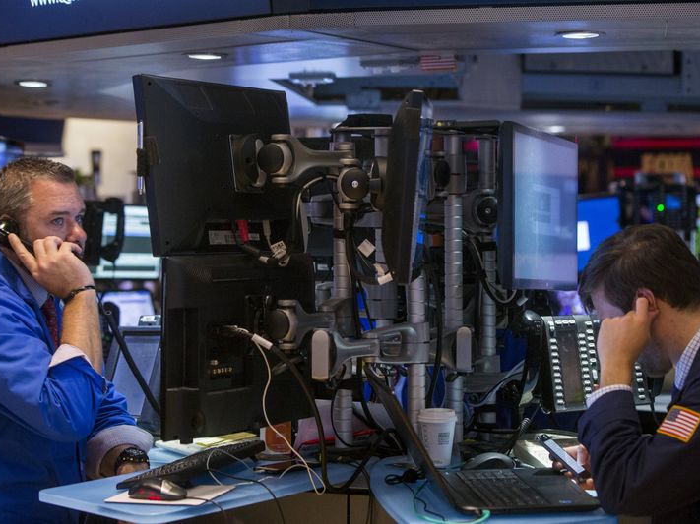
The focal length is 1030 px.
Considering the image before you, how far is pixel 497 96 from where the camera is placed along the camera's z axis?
6652 millimetres

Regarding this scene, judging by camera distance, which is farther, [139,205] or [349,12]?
[139,205]

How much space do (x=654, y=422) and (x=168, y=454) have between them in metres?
1.39

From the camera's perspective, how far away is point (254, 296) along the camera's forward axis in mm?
2411

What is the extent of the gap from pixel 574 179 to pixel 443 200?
2.28 feet

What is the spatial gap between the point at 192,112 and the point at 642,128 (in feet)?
22.9

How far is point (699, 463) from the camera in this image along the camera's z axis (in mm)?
2011

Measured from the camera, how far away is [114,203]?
4.88 meters

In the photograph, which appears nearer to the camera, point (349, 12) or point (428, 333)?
point (428, 333)

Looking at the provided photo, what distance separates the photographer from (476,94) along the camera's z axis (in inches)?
257

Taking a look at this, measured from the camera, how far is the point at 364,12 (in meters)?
3.22

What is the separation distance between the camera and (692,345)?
219 centimetres

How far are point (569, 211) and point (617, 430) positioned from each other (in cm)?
122

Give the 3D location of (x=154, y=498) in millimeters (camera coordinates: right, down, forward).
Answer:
(-412, 500, 2162)

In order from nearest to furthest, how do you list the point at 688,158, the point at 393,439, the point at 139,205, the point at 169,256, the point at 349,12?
the point at 169,256 < the point at 393,439 < the point at 349,12 < the point at 139,205 < the point at 688,158

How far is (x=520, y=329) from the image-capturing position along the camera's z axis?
290cm

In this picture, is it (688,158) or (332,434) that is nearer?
(332,434)

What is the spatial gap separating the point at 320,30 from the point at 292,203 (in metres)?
1.04

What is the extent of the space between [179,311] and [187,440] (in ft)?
0.96

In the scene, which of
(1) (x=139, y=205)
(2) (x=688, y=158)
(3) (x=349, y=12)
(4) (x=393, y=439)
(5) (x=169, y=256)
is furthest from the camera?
(2) (x=688, y=158)

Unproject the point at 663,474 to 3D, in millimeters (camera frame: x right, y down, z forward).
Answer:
(617, 419, 2019)

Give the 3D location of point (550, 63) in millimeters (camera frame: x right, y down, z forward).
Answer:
(1316, -1303, 6717)

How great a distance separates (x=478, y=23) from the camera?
321 cm
